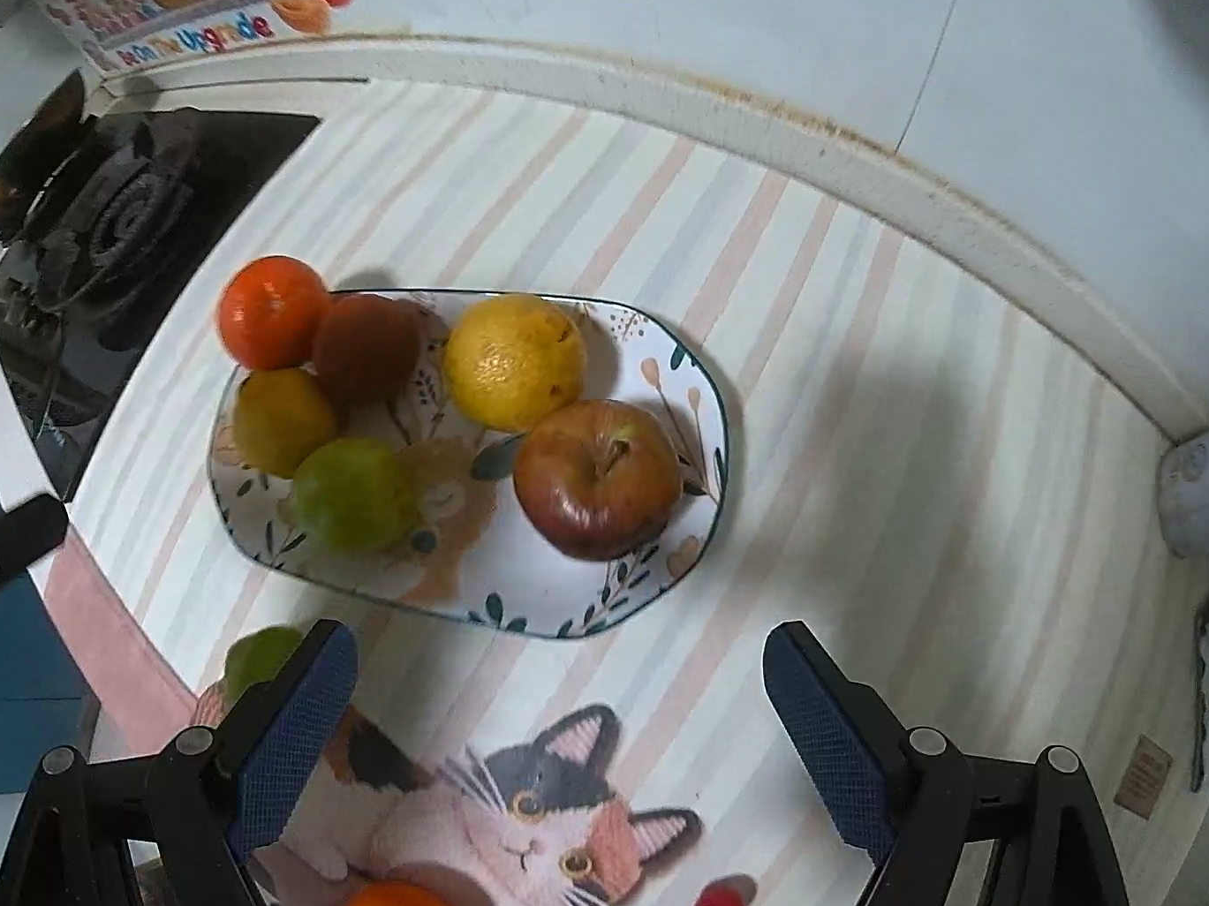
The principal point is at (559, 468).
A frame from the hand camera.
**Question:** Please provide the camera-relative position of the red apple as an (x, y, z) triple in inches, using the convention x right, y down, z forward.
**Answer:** (0.6, 0.0, 7.7)

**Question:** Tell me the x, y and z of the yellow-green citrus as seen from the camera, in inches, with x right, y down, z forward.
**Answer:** (-5.0, -1.0, 9.1)

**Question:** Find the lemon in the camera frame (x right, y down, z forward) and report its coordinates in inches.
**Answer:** (-0.7, -1.8, 8.3)

